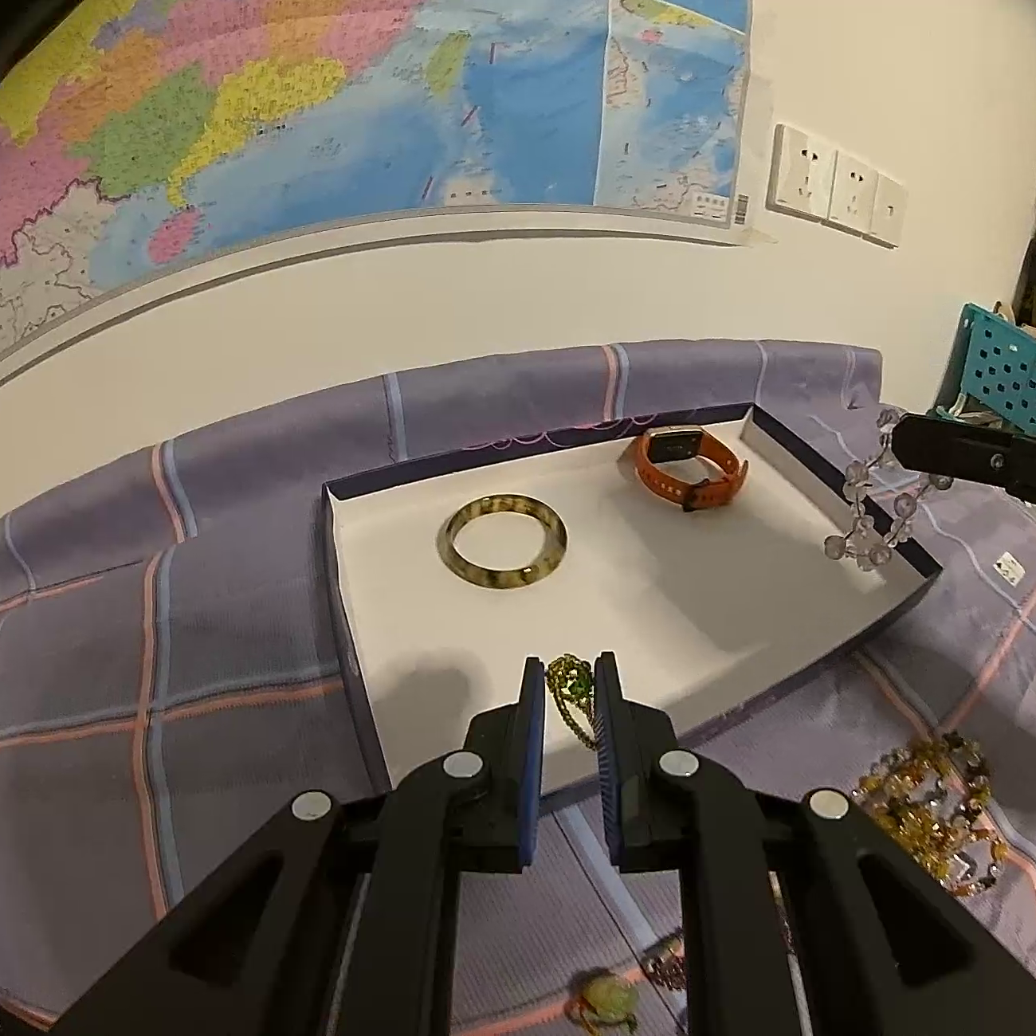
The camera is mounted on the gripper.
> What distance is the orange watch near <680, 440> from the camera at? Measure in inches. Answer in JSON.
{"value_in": 12.2}
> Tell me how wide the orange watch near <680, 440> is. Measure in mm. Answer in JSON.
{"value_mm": 69}
